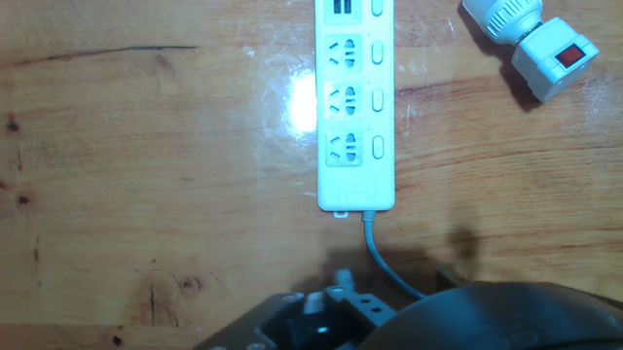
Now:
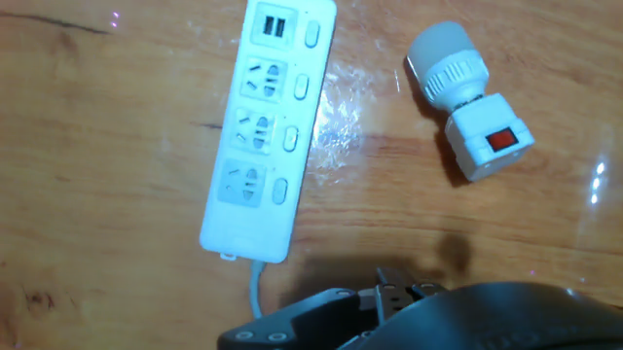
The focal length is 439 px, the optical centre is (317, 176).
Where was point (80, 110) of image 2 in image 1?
[188, 117]
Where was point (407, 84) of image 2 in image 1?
[465, 29]
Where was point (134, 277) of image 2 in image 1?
[265, 249]
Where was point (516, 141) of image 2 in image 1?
[583, 54]
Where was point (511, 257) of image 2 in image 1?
[590, 163]
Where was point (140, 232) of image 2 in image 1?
[261, 210]
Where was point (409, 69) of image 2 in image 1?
[466, 14]
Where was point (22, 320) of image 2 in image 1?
[180, 305]
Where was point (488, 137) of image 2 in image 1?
[557, 56]
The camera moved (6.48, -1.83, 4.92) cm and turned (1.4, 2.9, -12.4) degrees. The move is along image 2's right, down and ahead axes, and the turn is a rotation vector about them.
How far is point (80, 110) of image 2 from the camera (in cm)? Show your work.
In image 1: (188, 117)
Lens distortion: small
With the camera's turn undone = (188, 117) rotated by (-1.4, -2.9, 12.4) degrees = (179, 98)
Disparity in x = 179 - 80 = 99 px
Pixels from centre = 179 - 317 = -138 px
Depth = (focal length × move right - pixels from centre × move ahead) / disparity = (439 × 6.48 - (-138) × 4.92) / 99 = (2844.72 - (-678.96)) / 99 = 3523.68 / 99 = 35.6 cm
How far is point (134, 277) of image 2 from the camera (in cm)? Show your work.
In image 1: (265, 249)
Lens distortion: small
With the camera's turn undone = (265, 249) rotated by (-1.4, -2.9, 12.4) degrees = (226, 245)
Disparity in x = 226 - 134 = 92 px
Pixels from centre = 226 - 317 = -91 px
Depth = (focal length × move right - pixels from centre × move ahead) / disparity = (439 × 6.48 - (-91) × 4.92) / 92 = (2844.72 - (-447.72)) / 92 = 3292.44 / 92 = 35.8 cm
